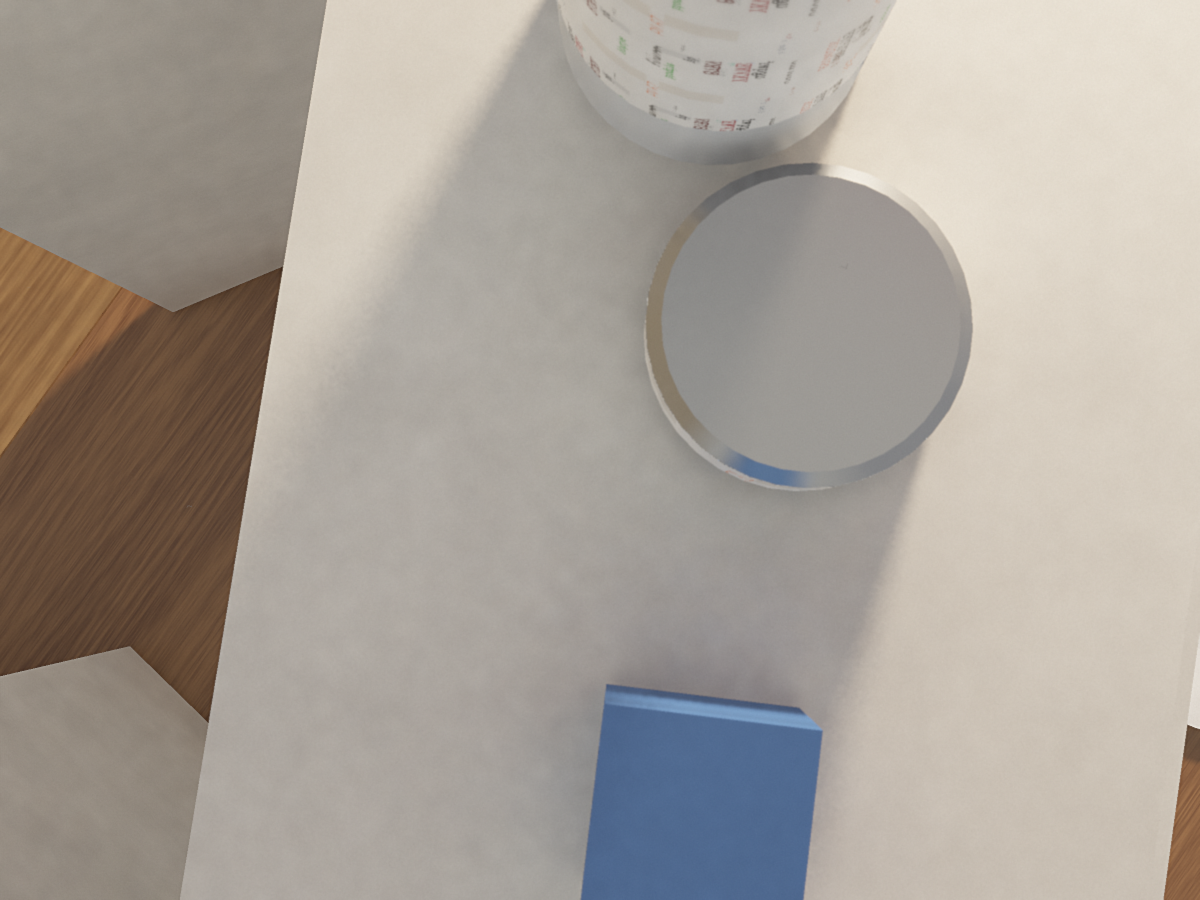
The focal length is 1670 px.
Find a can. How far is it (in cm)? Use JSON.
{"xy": [807, 327], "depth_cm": 43.0}
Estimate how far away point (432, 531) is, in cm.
46.3
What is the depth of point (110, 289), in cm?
170.5
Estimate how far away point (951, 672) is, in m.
0.460
